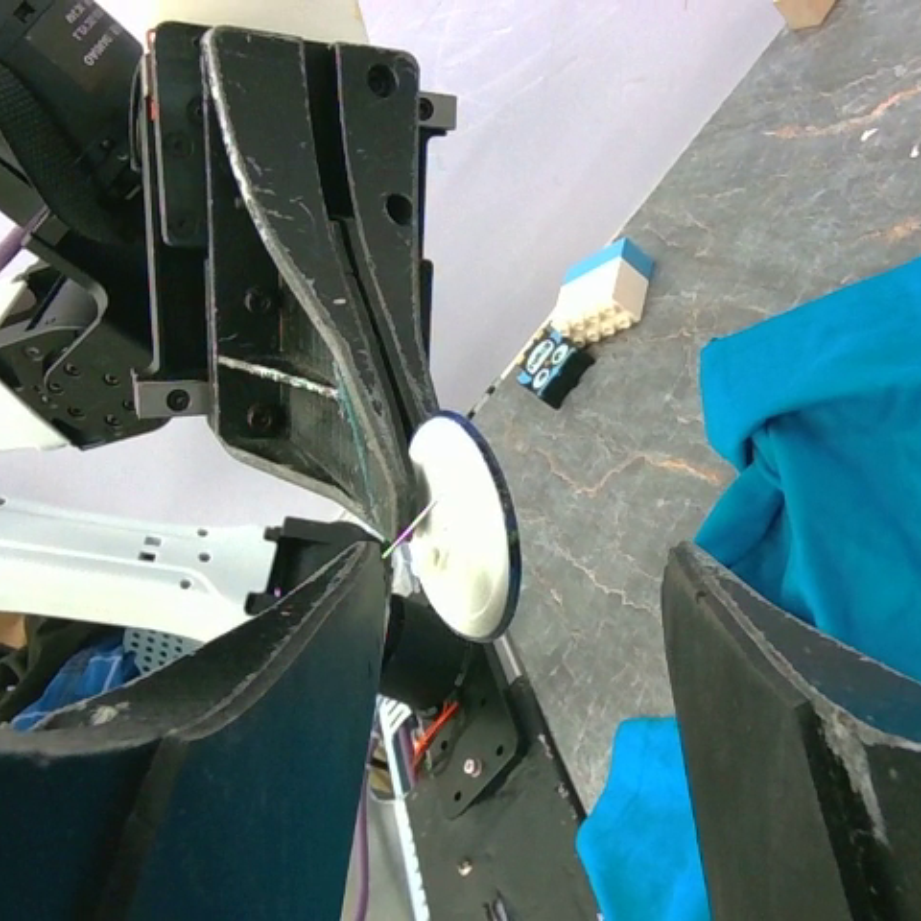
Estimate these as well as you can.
what's the side-to-side gap from the fingers to the small white round disc
A rough figure will do. Spell it out.

ten millimetres to the left

